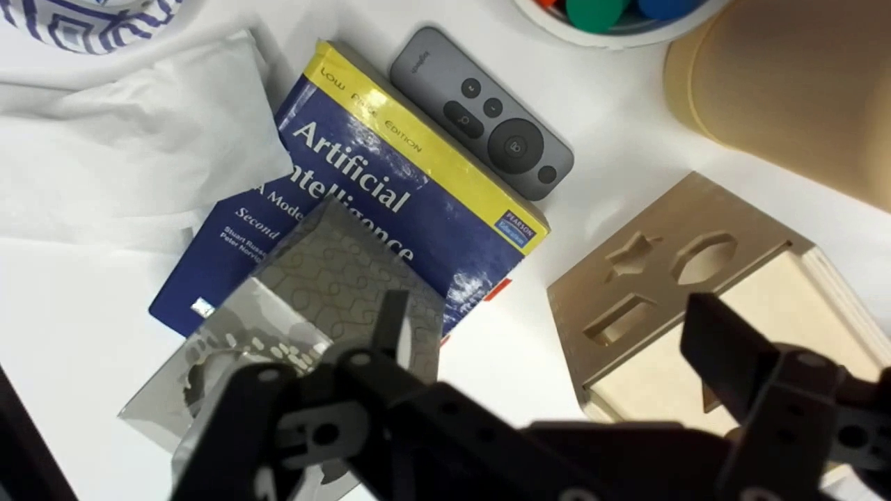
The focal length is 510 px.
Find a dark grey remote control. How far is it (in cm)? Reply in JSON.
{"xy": [431, 66], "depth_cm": 33.7}
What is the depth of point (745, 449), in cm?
7.9
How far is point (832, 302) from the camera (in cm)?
25.3
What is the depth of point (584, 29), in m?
0.275
